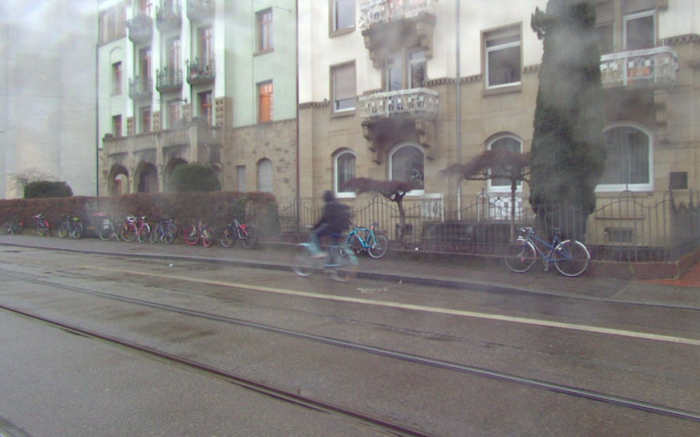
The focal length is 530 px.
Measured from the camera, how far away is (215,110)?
27562 mm

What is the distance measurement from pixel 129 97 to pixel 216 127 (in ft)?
27.9

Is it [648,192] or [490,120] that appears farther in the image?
[490,120]

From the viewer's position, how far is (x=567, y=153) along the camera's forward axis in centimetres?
1093

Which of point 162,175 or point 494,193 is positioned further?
point 162,175

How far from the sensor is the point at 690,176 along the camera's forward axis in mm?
13810

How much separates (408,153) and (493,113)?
6.19 m

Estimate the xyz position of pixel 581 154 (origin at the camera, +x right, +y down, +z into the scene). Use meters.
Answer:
(4.82, -1.29, 10.75)

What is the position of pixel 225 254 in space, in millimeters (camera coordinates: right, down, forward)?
(-3700, 1033, 16387)

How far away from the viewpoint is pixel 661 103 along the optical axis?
533 inches

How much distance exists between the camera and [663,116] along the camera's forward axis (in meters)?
13.7

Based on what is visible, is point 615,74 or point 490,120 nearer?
point 615,74

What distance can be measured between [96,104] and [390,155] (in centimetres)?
3135

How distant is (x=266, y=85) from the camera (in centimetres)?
2616

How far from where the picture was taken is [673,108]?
13999mm

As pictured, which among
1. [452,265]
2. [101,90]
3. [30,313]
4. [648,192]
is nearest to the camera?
[30,313]

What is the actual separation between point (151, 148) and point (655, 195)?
24.2 m

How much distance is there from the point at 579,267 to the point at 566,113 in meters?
3.16

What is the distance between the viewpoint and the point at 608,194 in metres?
15.1

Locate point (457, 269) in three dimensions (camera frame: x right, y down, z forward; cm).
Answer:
(238, 110, 1164)

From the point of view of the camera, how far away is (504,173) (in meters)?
14.7

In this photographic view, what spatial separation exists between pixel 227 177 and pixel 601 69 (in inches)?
787

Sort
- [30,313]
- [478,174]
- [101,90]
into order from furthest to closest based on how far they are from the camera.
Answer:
[101,90]
[478,174]
[30,313]
